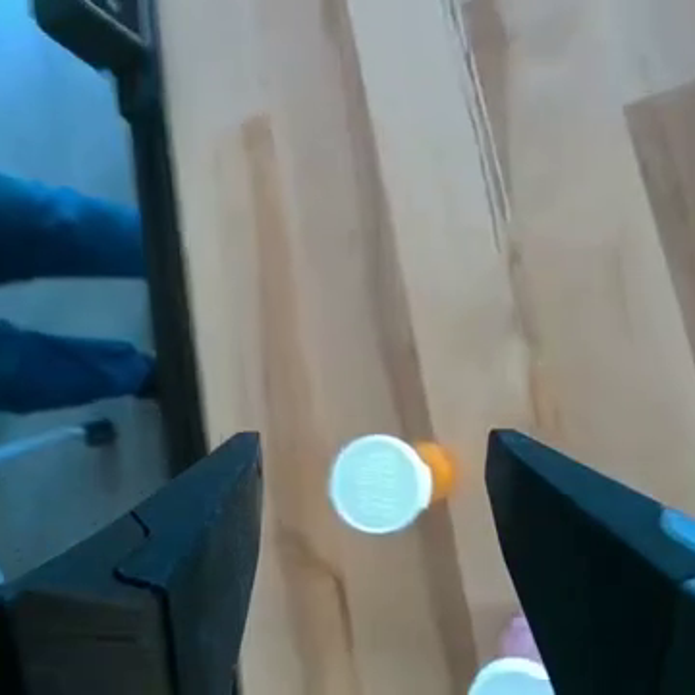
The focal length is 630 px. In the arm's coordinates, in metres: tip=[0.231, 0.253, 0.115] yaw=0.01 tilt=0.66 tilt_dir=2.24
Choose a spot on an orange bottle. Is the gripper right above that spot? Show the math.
Orange bottle: pixel (381, 479)
Going straight down, the gripper lands at: (507, 448)
Offset right in the picture ≈ -0.023 m
Offset up in the picture ≈ -0.008 m
Picture right, in the arm's axes = (cos(yaw), sin(yaw)) = (cos(0.01), sin(0.01)) = (1.000, 0.010)
Picture up, in the arm's axes = (-sin(yaw), cos(yaw)) = (-0.010, 1.000)
Move = offset right × picture right + offset up × picture up = -0.023 × (1.000, 0.010) + (-0.008) × (-0.010, 1.000) = (-0.023, -0.008) m
Goal = tip + move = (0.231, 0.253) + (-0.023, -0.008) = (0.208, 0.245) m
Distance to move = √((-0.023)² + (-0.008)²) = 0.024 m
Lined up (within 0.02 m)? 0.024 ≥ 0.02, so no
